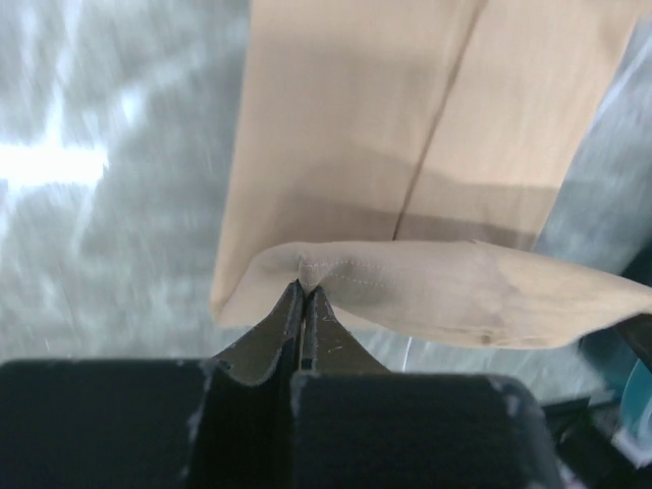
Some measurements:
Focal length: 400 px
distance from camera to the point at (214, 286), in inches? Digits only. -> 9.2
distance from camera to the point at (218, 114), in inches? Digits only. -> 7.6
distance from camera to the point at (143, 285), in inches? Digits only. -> 8.6
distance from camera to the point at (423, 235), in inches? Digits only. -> 10.5
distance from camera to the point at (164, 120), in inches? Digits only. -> 7.3
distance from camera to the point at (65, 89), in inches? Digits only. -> 6.6
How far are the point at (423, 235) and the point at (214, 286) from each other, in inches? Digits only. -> 5.5
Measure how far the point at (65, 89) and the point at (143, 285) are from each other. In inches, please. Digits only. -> 4.0
